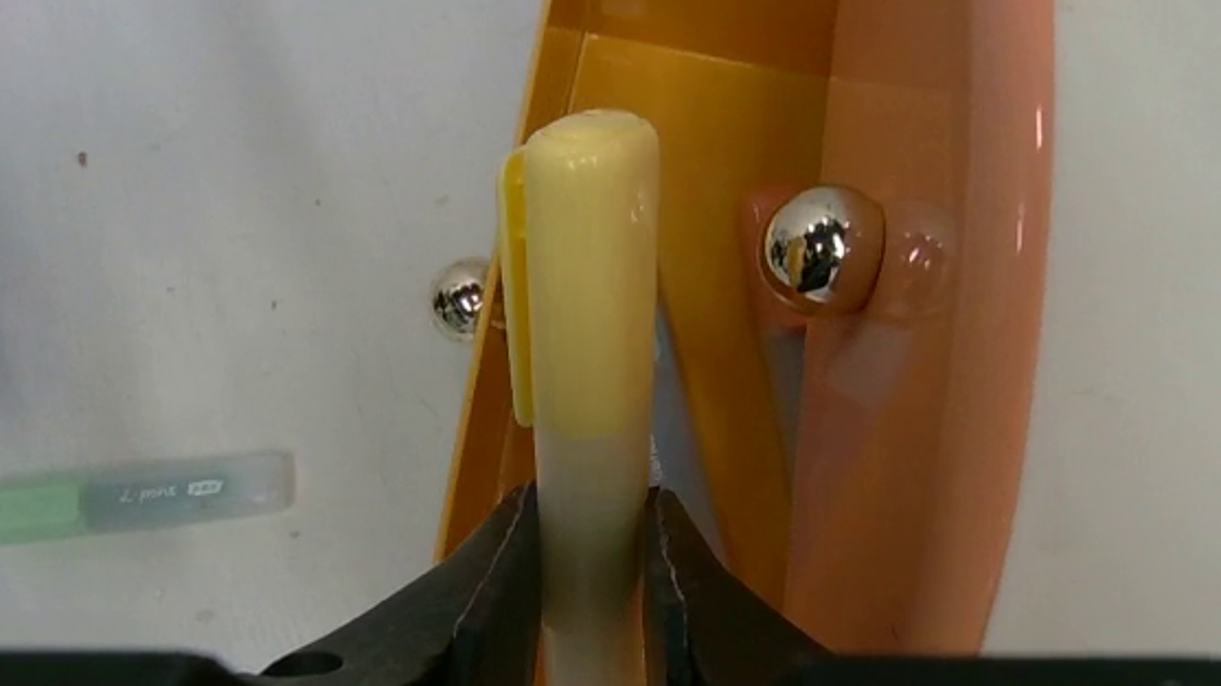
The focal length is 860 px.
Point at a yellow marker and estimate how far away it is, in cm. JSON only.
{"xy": [579, 189], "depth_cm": 10.3}
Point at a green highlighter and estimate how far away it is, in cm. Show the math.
Position in the image: (77, 502)
Edge pixels: (125, 466), (132, 530)
Apparent size = sqrt((132 - 125)^2 + (530 - 466)^2) = 64 px
True size: about 2.5 cm
Distance = focal length * true size / apparent size = 860 * 2.5 / 64 = 33.6 cm
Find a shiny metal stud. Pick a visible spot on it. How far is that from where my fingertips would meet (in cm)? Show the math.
Where the fingertips would meet: pixel (595, 507), depth: about 14.9 cm
Shiny metal stud: pixel (459, 290), depth: about 20.9 cm
Ahead = object depth - fingertip depth = 20.9 - 14.9 = 6.0 cm
Right of the fingertips: about -3.6 cm
Down from the fingertips: about -4.6 cm
Distance = sqrt(ahead^2 + right^2 + down^2) = sqrt(6.0^2 + (-3.6)^2 + (-4.6)^2) = 8.4 cm
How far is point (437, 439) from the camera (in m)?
0.345
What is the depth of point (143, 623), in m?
0.328
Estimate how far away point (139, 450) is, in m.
0.339
